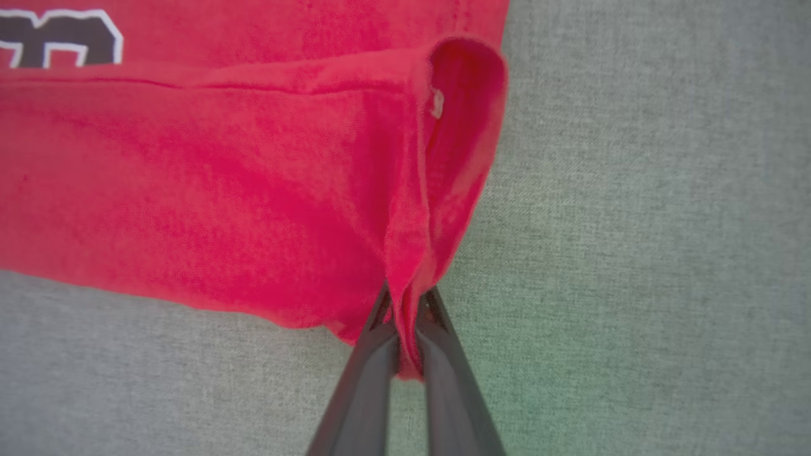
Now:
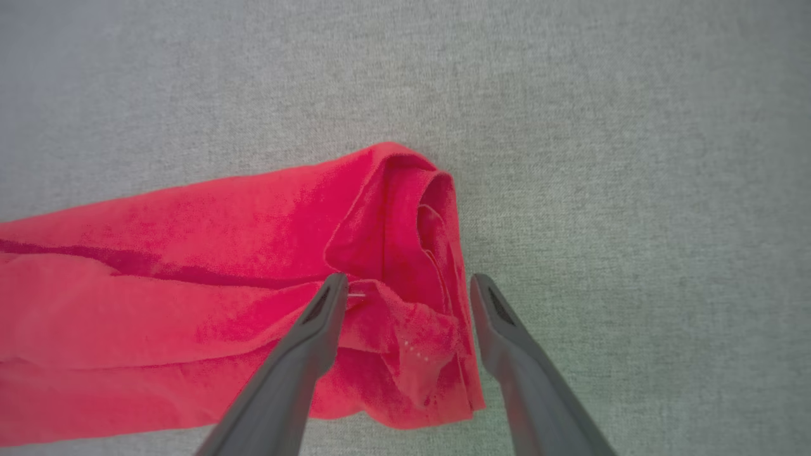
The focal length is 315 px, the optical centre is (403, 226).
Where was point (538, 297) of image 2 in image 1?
[590, 312]
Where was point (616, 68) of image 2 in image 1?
[726, 35]
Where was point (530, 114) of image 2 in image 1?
[617, 74]
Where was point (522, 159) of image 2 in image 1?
[598, 133]
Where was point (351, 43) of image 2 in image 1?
out of view
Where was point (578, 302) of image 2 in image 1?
[635, 323]
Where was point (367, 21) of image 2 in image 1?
out of view
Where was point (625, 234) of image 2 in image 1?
[704, 248]
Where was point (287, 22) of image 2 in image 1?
out of view
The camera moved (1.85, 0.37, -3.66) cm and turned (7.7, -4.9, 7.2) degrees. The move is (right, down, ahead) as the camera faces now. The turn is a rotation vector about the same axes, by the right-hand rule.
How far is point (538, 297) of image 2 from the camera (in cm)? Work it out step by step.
Match in image 1: (590, 312)
Lens distortion: small
With the camera's turn undone = (590, 312) rotated by (-7.7, 4.9, -7.2) degrees = (651, 337)
Shift in x = 651 − 538 = 113 px
Pixels from centre = 651 − 403 = 248 px
Depth = (focal length × move right − pixels from centre × move ahead) / shift = (315 × 1.85 − 248 × (-3.66)) / 113 = (582.75 − (-907.68)) / 113 = 1490.43 / 113 = 13.2 cm
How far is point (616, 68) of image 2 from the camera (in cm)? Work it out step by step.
Match in image 1: (726, 35)
Lens distortion: too large to triangulate
Estimated depth ≈ 14.2 cm
